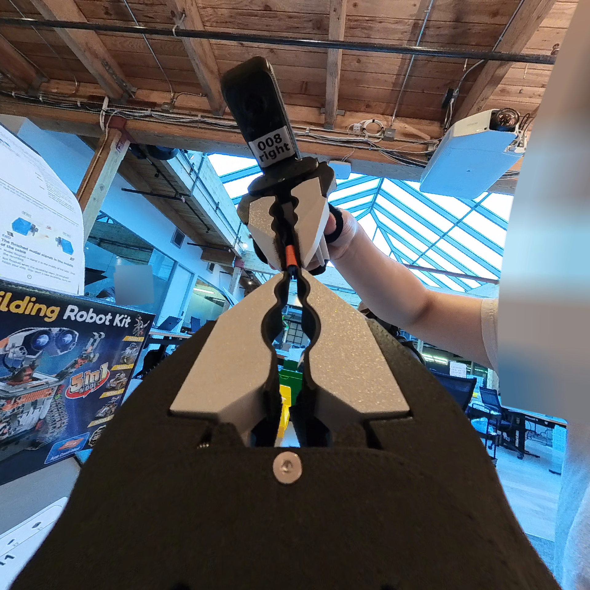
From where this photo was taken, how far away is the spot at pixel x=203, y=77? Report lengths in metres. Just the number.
2.36

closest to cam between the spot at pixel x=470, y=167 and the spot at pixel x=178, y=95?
spot at pixel x=470, y=167

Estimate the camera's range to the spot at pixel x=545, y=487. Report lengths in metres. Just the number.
2.86

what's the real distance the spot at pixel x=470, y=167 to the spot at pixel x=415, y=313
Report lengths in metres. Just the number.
2.24

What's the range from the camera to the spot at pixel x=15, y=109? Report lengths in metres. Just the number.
3.03

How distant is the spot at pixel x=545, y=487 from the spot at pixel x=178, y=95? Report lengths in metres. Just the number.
6.24

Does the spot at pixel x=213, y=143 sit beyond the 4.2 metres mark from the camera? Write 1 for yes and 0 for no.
0

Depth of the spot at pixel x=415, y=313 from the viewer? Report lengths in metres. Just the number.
0.40

